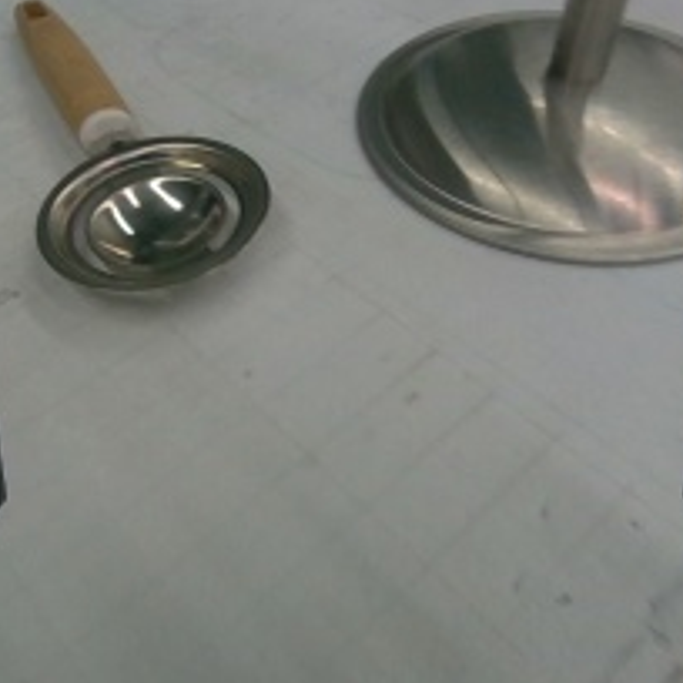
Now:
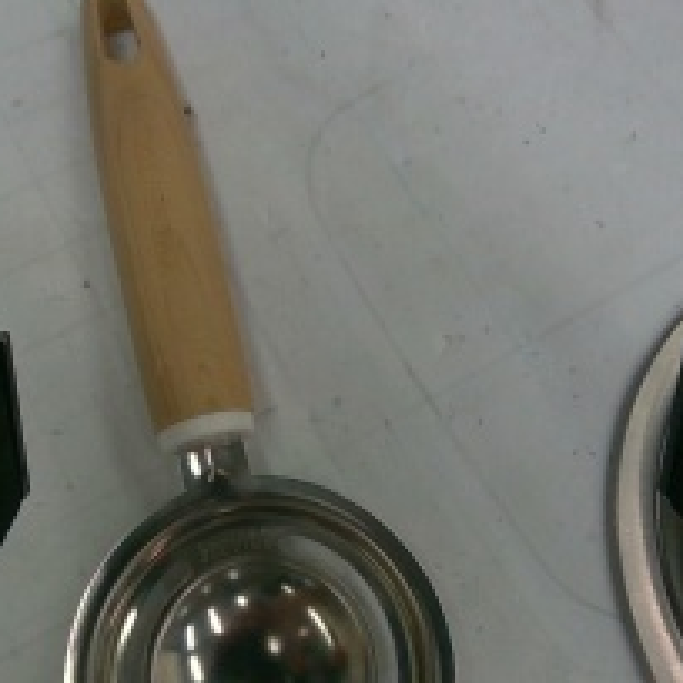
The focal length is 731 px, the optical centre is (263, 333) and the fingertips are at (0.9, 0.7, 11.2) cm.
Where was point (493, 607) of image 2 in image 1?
[301, 190]
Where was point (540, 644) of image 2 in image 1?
[332, 196]
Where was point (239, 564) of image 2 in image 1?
[135, 184]
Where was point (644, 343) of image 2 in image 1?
[365, 77]
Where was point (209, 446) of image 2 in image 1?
[108, 134]
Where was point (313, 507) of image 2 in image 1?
[174, 148]
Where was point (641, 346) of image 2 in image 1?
[364, 78]
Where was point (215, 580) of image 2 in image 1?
[122, 192]
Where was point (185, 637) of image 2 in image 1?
[110, 214]
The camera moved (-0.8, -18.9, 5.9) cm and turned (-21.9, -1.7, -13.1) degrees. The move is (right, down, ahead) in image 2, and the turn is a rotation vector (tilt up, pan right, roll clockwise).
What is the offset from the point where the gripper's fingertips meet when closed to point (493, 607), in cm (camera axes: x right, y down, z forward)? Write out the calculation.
Same point in image 1: (301, 190)
Lens distortion: small
With the camera's turn undone = (301, 190) rotated by (21.9, 1.7, 13.1) degrees = (404, -121)
Shift in y = -121 - 607 = -728 px
Pixels from centre = -121 - 333 = -454 px
Depth = (focal length · move down - pixels from centre · move ahead) / shift = (731 · (-18.9) - (-454) · 5.9) / (-728) = (-13815.9 - (-2678.6)) / (-728) = -11137.3 / (-728) = 15.3 cm
Right of the camera = (x - centre x) · depth / focal length = (493 - 263) · 15.3 / 731 = 4.8 cm
Down from the camera = (y - centre y) · depth / focal length = (607 - 333) · 15.3 / 731 = 5.7 cm
Offset = (right, down, depth) - fingertips = (4.8, 5.7, 15.3) - (0.9, 0.7, 11.2) = (3.9, 5.0, 4.1) cm
Would closing now pinch that exact spot? no
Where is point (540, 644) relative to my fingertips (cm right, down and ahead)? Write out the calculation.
Same point in image 1: (332, 196)
Lens distortion: small
With the camera's turn undone = (332, 196) rotated by (21.9, 1.7, 13.1) degrees = (437, -104)
Shift in y = -104 - 644 = -748 px
Pixels from centre = -104 - 333 = -437 px
Depth = (focal length · move down - pixels from centre · move ahead) / shift = (731 · (-18.9) - (-437) · 5.9) / (-748) = (-13815.9 - (-2578.3)) / (-748) = -11237.6 / (-748) = 15.0 cm
Right of the camera = (x - centre x) · depth / focal length = (540 - 263) · 15.0 / 731 = 5.7 cm
Down from the camera = (y - centre y) · depth / focal length = (644 - 333) · 15.0 / 731 = 6.4 cm
Offset = (right, down, depth) - fingertips = (5.7, 6.4, 15.0) - (0.9, 0.7, 11.2) = (4.8, 5.7, 3.8) cm
Would closing now pinch that exact spot? no
